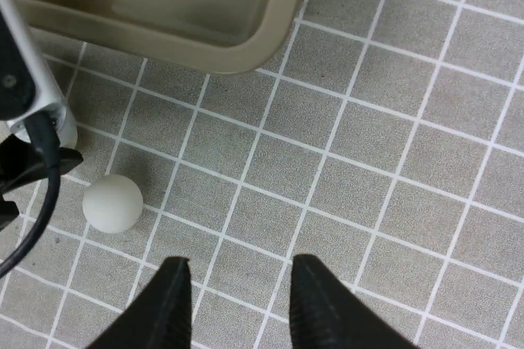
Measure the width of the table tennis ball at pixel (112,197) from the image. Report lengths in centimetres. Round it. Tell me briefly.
The table tennis ball at pixel (112,197): about 4 centimeters.
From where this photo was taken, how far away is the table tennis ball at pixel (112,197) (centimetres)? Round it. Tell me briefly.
Close to 33 centimeters.
